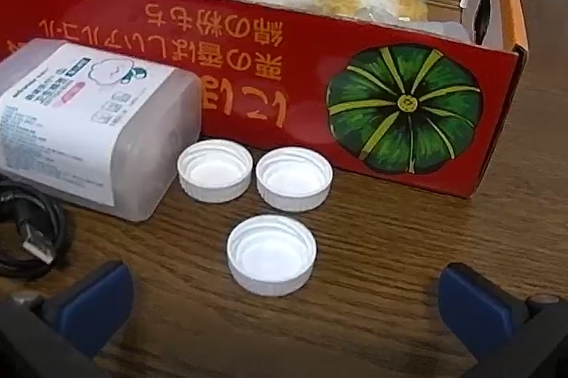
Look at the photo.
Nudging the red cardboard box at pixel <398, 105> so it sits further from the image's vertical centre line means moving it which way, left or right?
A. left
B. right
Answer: B
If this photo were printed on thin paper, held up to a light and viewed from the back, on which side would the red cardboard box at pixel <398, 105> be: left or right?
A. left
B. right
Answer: A
